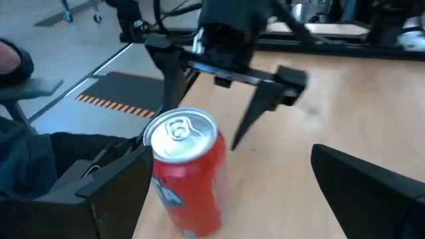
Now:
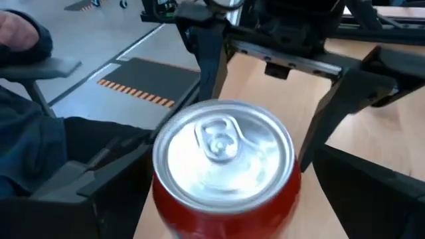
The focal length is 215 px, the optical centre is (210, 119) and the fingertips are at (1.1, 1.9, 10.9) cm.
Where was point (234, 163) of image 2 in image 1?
[186, 140]
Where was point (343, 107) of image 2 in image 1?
[260, 105]
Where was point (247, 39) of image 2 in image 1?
[198, 60]
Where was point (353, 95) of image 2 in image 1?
[265, 97]
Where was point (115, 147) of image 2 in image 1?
[109, 148]
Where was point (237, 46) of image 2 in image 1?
[192, 65]
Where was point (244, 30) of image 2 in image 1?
[195, 54]
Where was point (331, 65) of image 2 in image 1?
[254, 77]
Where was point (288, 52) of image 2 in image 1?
[226, 69]
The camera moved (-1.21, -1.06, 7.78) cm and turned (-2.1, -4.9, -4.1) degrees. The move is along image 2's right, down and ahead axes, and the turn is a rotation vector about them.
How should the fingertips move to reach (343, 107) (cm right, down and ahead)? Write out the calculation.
In image 1: (260, 105)
Lens distortion: small
With the camera's turn undone = (260, 105) rotated by (2.1, 4.9, 4.1) degrees = (281, 101)
Parallax in x = 281 - 343 = -62 px
Pixels from centre = 281 - 210 = 71 px
Depth = (focal length · move right - pixels from centre · move ahead) / parallax = (215 · (-1.21) - 71 · 7.78) / (-62) = (-260.15 - 552.38) / (-62) = -812.53 / (-62) = 13.1 cm
Right of the camera = (x - centre x) · depth / focal length = (343 - 210) · 13.1 / 215 = 8.1 cm
Down from the camera = (y - centre y) · depth / focal length = (107 - 119) · 13.1 / 215 = -0.7 cm
Offset = (right, down, depth) - fingertips = (8.1, -0.7, 13.1) - (1.1, 1.9, 10.9) = (7.0, -2.6, 2.2) cm
Between the fingers? no
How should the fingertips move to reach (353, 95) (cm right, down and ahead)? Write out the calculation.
In image 1: (265, 97)
Lens distortion: small
With the camera's turn undone = (265, 97) rotated by (2.1, 4.9, 4.1) degrees = (287, 93)
Parallax in x = 287 - 353 = -66 px
Pixels from centre = 287 - 210 = 77 px
Depth = (focal length · move right - pixels from centre · move ahead) / parallax = (215 · (-1.21) - 77 · 7.78) / (-66) = (-260.15 - 599.06) / (-66) = -859.21 / (-66) = 13.0 cm
Right of the camera ≈ 8.8 cm
Down from the camera ≈ -1.5 cm
Offset = (right, down, depth) - fingertips = (8.8, -1.5, 13.0) - (1.1, 1.9, 10.9) = (7.7, -3.4, 2.1) cm
Between the fingers? no
